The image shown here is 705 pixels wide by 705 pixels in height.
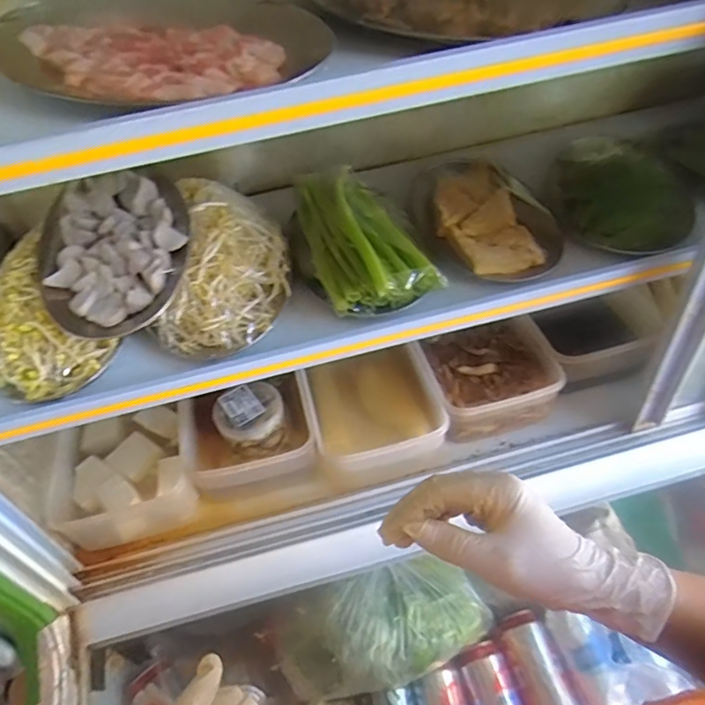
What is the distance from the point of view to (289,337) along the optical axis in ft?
1.80

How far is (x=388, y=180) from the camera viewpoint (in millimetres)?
739

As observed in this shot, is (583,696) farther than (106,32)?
Yes

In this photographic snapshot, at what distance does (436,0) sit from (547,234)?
0.29m

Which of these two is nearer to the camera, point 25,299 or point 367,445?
point 25,299

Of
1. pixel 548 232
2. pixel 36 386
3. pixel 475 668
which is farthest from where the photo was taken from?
pixel 475 668

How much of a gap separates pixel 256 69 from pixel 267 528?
509 mm

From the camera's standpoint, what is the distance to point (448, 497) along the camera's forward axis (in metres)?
0.32

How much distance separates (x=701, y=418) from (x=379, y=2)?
24.98 inches

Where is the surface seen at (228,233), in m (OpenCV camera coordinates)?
(-0.135, -0.130, 0.583)

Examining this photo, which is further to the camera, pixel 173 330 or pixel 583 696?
pixel 583 696

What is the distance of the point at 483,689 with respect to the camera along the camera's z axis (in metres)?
0.69

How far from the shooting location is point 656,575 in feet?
1.01

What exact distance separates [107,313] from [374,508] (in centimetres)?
38.4

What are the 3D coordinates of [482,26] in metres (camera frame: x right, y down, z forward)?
(0.105, -0.263, 0.430)

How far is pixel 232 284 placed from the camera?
0.57 meters

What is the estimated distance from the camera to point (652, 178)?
2.190 ft

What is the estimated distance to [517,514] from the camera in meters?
0.30

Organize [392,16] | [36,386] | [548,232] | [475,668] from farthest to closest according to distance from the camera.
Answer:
1. [475,668]
2. [548,232]
3. [36,386]
4. [392,16]

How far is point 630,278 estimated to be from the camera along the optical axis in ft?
1.79

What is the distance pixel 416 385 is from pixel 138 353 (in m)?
0.37

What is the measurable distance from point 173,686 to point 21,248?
0.58 m

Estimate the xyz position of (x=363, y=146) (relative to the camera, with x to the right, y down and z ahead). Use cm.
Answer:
(1.5, -28.6, 74.0)
